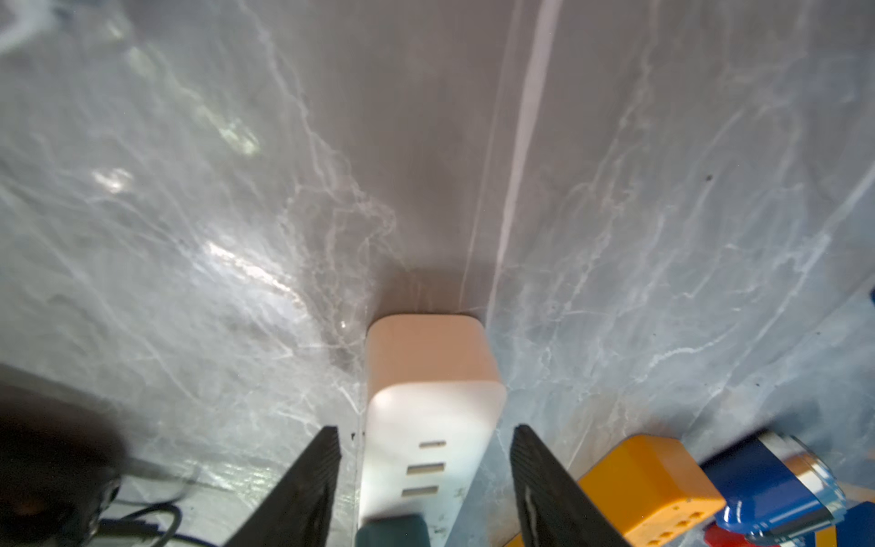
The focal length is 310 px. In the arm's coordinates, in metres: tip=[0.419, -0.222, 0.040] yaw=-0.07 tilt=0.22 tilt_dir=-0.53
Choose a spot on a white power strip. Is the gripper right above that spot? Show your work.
White power strip: pixel (425, 412)
Spot straight below the gripper: (428, 442)
Offset right in the picture ~ -0.001 m
Offset up in the picture ~ 0.020 m
Picture right, in the arm's axes = (cos(yaw), sin(yaw)) = (cos(-0.07), sin(-0.07)) = (0.998, -0.070)
Picture up, in the arm's axes = (-sin(yaw), cos(yaw)) = (0.070, 0.998)
Move = offset right * picture right + offset up * picture up = -0.001 * (0.998, -0.070) + 0.020 * (0.070, 0.998) = (0.000, 0.020) m
Target = tip + move = (0.419, -0.222) + (0.000, 0.020) = (0.419, -0.202) m
Distance to move = sqrt(0.000**2 + 0.020**2) = 0.02000 m
Lined up (within 0.02 m)? 0.02000 >= 0.02, so no
